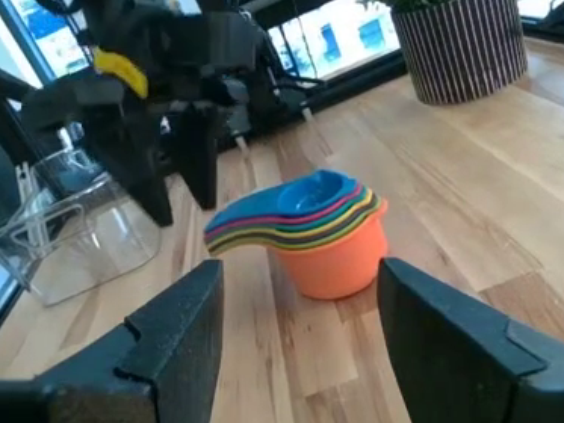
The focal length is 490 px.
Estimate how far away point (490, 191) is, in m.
0.396
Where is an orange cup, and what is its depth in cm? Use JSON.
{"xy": [333, 269], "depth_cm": 34.8}
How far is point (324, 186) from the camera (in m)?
0.370
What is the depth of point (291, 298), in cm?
38.3
